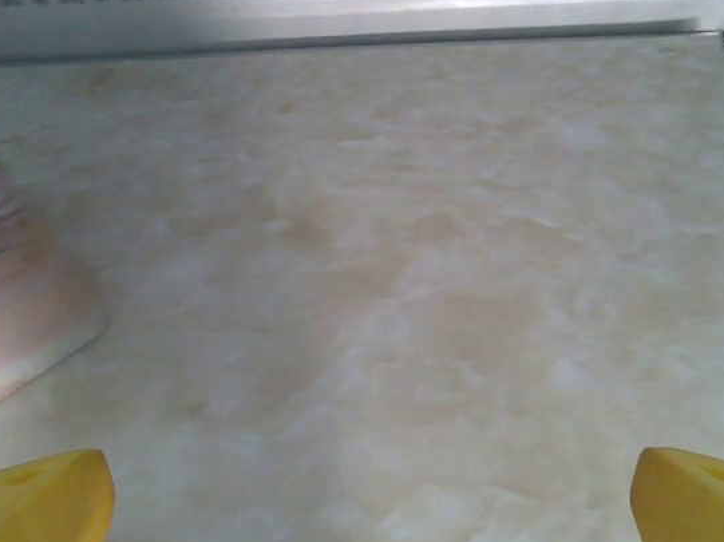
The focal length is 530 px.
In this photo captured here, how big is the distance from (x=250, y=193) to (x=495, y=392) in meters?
0.216

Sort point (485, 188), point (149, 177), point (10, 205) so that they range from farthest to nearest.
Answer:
point (149, 177) → point (485, 188) → point (10, 205)

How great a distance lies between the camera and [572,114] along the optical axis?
40.1 centimetres

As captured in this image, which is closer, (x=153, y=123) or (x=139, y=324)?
(x=139, y=324)

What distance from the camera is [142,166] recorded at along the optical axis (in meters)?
0.403

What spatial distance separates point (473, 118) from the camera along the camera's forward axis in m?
0.407

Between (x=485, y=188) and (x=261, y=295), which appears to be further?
(x=485, y=188)

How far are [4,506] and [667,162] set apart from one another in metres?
0.406

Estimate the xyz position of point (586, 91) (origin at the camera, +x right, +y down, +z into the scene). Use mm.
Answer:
(180, -143, 417)

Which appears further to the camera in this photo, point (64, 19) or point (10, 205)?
point (64, 19)

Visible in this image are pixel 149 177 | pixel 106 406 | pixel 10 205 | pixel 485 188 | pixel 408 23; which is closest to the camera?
pixel 10 205

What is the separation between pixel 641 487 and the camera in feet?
0.299

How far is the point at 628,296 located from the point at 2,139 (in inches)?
19.21

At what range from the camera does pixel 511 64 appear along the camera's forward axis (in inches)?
17.64

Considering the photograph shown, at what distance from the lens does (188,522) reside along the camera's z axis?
24.3cm

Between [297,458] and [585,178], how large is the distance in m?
0.262

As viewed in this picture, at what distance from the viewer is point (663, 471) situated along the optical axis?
3.32 inches

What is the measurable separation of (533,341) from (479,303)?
37 mm

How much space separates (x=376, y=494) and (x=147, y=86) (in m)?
0.402

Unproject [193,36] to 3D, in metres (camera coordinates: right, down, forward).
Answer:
(-0.167, -0.231, 0.522)

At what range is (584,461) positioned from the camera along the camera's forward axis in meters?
0.245

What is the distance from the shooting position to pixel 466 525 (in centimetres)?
23.3

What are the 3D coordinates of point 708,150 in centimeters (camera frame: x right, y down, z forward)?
(24.5, -8.5, 36.6)
